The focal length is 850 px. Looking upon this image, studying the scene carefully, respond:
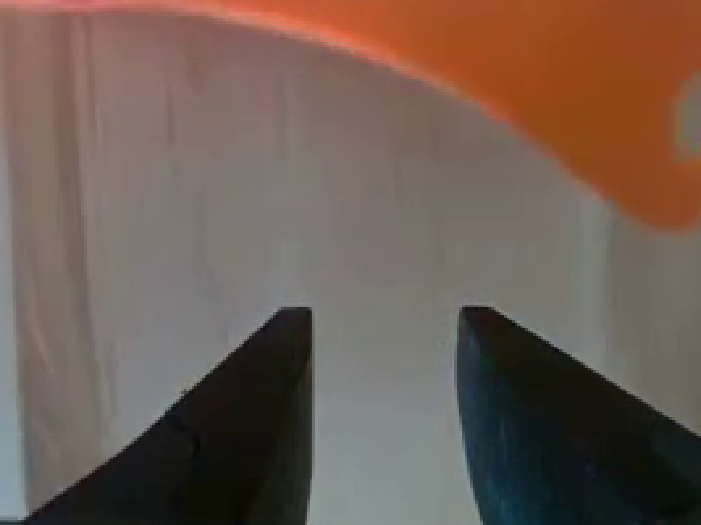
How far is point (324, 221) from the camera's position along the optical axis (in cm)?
13.3

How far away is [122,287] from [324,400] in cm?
3.7

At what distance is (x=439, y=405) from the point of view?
5.60 inches

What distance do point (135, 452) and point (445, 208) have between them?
79 millimetres

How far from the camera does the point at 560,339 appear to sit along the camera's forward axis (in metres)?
0.144

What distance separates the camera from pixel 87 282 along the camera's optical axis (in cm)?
12.8

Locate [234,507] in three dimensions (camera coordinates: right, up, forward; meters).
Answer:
(-0.008, -0.017, 0.060)

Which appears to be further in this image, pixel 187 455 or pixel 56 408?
pixel 56 408

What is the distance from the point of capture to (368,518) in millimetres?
143

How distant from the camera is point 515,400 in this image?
0.085 metres

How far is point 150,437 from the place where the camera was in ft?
0.231

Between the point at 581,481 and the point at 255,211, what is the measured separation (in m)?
0.073

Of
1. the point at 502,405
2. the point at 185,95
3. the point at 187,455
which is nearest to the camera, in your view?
the point at 187,455

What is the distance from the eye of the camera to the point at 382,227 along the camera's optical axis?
0.135 meters

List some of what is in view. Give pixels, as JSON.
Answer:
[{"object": "orange handle", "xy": [626, 53]}]

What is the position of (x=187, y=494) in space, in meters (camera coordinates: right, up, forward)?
(-0.012, -0.016, 0.062)

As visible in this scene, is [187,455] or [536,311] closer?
[187,455]
